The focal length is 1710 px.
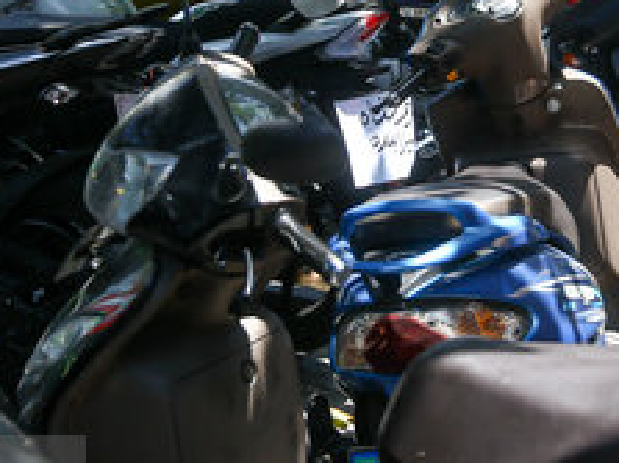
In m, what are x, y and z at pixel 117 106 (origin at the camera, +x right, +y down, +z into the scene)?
(-0.53, -0.35, 4.77)

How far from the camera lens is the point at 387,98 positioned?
4.75 m

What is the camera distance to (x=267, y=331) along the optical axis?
345 centimetres

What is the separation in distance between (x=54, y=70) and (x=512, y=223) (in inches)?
66.7

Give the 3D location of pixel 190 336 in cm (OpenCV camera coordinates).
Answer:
(-23, 20, 333)

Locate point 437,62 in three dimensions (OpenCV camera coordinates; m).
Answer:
(0.35, -0.46, 4.61)

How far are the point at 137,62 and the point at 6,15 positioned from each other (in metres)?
0.45

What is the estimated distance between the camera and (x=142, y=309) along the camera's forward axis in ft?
10.5

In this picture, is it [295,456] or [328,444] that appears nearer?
[295,456]

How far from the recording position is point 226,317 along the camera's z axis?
3.37 m

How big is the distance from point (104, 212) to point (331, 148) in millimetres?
478

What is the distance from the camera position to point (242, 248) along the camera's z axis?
321 centimetres

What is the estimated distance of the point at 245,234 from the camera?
3179 mm

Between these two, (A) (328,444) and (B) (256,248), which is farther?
(A) (328,444)

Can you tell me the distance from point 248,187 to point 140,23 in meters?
1.77

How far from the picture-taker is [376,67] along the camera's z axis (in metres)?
5.12

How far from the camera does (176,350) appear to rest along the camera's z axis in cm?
329

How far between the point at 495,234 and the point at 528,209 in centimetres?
37

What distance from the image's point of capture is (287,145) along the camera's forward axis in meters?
2.93

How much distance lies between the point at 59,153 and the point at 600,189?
1508mm
